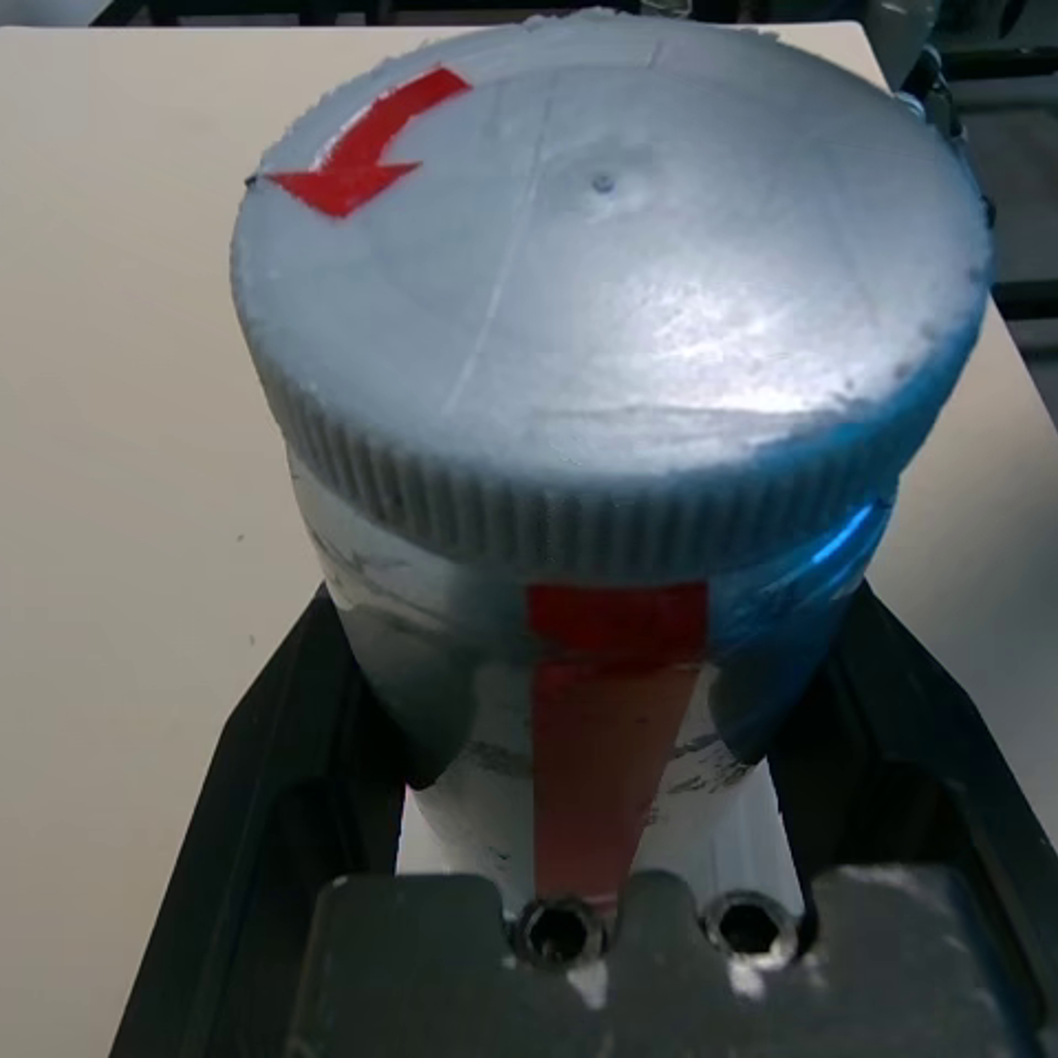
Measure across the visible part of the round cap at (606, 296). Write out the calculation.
True size: about 5.3 cm
Edges: (234, 296), (984, 296)
Size in the image = 984 - 234 = 750 px
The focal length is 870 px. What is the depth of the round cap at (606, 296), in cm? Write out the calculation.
Distance from the camera = focal length * true size / size in the image = 870 * 5.3 / 750 = 6.1 cm
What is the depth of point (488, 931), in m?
0.062
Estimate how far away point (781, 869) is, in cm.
21.5
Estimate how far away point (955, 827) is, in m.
0.071
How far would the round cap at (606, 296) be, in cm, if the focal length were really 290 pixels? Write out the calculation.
Distance from the camera = focal length * true size / size in the image = 290 * 5.3 / 750 = 2.0 cm
